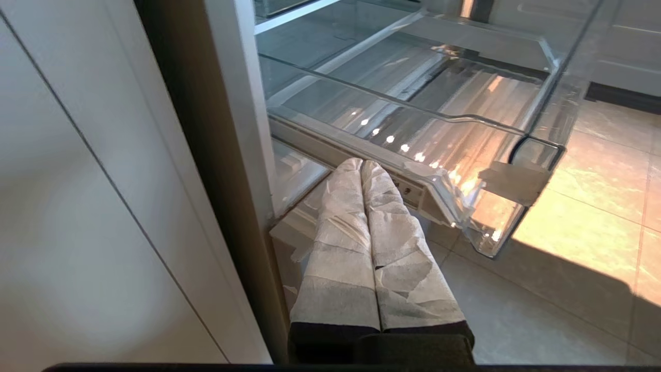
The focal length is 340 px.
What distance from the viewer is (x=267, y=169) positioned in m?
0.381

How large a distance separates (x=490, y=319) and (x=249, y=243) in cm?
104.3

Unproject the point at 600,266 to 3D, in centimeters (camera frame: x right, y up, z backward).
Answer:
(108.3, -31.6, -132.0)

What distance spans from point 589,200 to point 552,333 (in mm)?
783

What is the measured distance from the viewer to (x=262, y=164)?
36.8 centimetres

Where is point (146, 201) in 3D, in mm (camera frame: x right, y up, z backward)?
(-154, -13, -291)

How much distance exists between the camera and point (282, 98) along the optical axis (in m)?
0.423

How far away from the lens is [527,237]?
1.406 meters

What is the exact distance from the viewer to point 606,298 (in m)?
1.220

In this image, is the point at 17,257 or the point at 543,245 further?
the point at 543,245

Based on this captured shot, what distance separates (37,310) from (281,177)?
0.250 metres

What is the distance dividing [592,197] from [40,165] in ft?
6.537

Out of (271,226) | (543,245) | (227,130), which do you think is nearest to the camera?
(227,130)

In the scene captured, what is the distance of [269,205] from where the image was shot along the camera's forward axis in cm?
41.1

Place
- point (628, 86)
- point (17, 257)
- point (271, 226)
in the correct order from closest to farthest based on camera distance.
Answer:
point (17, 257) → point (271, 226) → point (628, 86)

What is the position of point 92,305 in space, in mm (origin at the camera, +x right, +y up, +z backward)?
(-202, -103, -293)

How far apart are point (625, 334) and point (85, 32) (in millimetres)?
1590

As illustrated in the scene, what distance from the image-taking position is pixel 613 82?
22.48 inches

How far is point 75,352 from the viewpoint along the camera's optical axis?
299 millimetres

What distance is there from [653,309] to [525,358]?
572 millimetres

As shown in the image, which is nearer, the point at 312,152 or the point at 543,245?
the point at 312,152

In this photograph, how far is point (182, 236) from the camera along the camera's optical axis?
345 mm

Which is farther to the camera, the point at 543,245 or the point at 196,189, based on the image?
the point at 543,245
